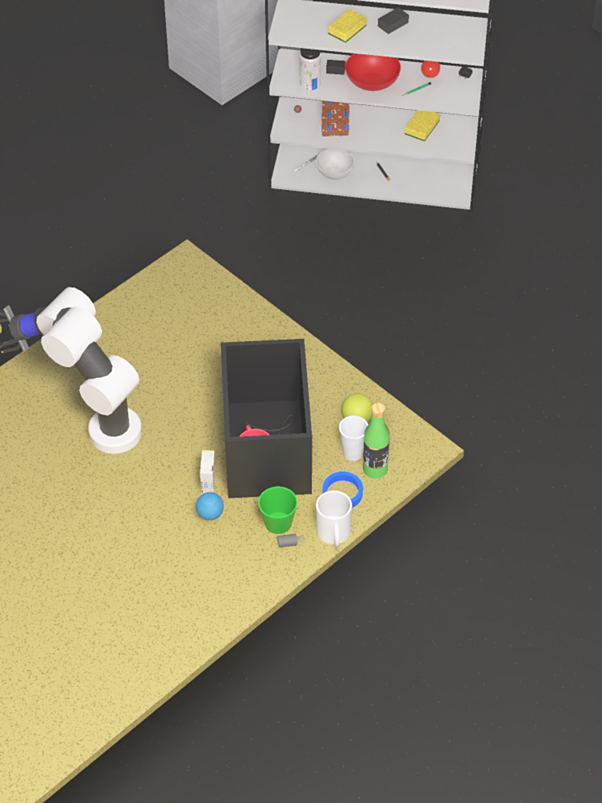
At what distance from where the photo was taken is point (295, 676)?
195.65 inches

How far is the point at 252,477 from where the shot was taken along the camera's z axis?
4.42m

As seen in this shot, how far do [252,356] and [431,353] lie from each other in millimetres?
1263

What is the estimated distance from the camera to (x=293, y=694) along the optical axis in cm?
493.5

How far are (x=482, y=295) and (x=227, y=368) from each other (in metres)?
1.50

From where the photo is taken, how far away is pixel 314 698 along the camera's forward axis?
4.93 metres

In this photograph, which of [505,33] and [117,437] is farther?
[505,33]

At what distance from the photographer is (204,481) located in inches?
174.73

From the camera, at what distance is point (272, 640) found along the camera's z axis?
504.0 cm

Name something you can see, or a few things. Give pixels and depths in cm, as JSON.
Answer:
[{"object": "cup", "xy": [277, 509], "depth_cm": 444.0}]

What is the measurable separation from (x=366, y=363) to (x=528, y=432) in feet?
1.76

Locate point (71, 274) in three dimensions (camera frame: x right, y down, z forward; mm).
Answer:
(-716, -396, 5888)

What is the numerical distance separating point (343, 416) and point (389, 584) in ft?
2.43

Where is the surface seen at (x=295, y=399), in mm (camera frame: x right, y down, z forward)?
(-15, -5, 4660)

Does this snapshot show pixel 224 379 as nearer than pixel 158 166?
Yes

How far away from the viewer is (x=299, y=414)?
182.48 inches

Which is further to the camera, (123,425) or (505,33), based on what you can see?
(505,33)

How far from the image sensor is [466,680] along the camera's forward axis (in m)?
4.96
